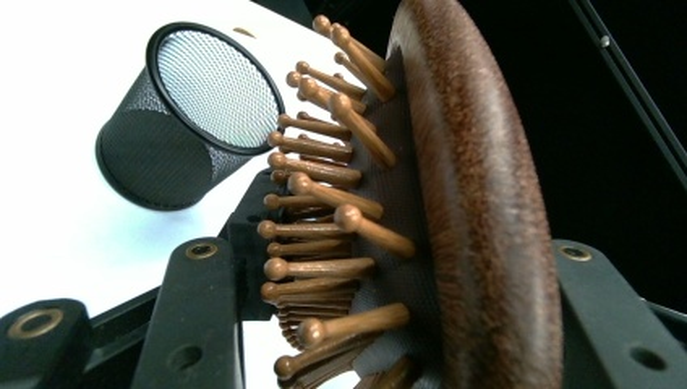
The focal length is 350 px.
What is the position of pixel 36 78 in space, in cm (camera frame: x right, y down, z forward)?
(-20.0, -7.6, 22.7)

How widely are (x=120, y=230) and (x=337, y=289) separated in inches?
8.02

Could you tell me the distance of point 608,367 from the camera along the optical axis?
0.052m

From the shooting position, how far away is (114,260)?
218 mm

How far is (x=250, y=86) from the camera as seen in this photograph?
0.243m

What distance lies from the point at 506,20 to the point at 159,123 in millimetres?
1294

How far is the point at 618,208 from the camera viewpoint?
3.134ft

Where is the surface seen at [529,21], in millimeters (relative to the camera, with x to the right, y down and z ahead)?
(597, -556, 1122)

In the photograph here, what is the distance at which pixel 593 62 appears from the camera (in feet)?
3.275

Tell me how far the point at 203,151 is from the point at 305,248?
0.135 meters

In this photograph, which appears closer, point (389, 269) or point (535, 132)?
point (389, 269)

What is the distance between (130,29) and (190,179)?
0.551ft

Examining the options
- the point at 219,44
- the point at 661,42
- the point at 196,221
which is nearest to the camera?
the point at 219,44

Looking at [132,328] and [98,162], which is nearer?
[132,328]

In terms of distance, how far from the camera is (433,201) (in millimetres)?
58

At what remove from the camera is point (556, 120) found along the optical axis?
3.509 ft

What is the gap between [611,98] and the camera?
968 mm

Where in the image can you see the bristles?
[324,205]
